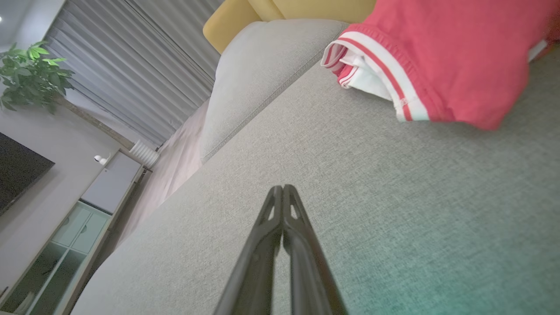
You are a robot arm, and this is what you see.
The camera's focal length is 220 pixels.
With the spot at <220, 178> set to zero depth, the spot at <145, 63> sits at 263 centimeters.
With the spot at <284, 36> set to zero depth, the spot at <98, 60> sits at 212 centimeters.
With the spot at <397, 141> set to zero depth, the spot at <47, 266> sits at 140 centimeters.
The camera sees the spot at <373, 21> at a depth of 17 centimeters.
In the real scene, the spot at <220, 178> and the spot at <373, 21> are separated by 24 centimeters, point to point.
From the spot at <397, 141> to the spot at <284, 36> it is 66 centimeters.
